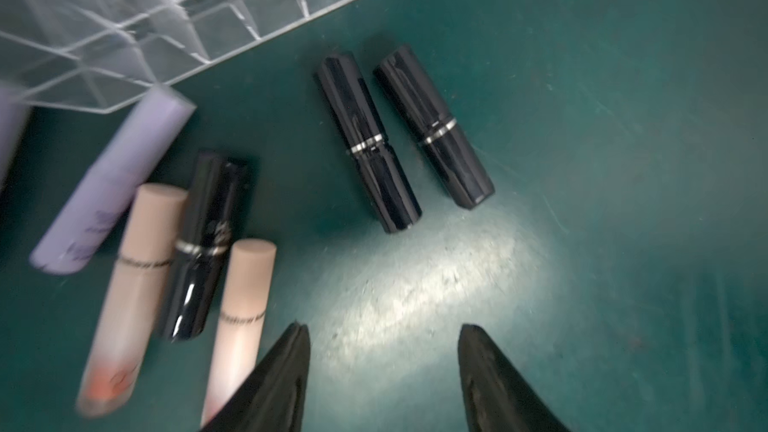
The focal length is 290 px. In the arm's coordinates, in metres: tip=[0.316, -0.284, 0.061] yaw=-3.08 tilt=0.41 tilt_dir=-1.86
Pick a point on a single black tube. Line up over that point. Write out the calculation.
Single black tube: at (202, 250)
Going straight down, the gripper lands at: (370, 275)
Error right in the picture ≈ -0.072 m
Error up in the picture ≈ 0.020 m
Picture right, in the arm's axes = (cos(yaw), sin(yaw)) = (cos(-3.08), sin(-3.08)) = (-0.998, -0.062)
Picture up, in the arm's axes = (-sin(yaw), cos(yaw)) = (0.062, -0.998)
Move = error right * picture right + error up * picture up = -0.072 * (-0.998, -0.062) + 0.020 * (0.062, -0.998) = (0.073, -0.015) m
New position = tip + move = (0.316, -0.284) + (0.073, -0.015) = (0.389, -0.299) m
Distance to move = sqrt(0.073^2 + (-0.015)^2) = 0.075 m
Lined up already (within 0.02 m)? 0.075 >= 0.02, so no
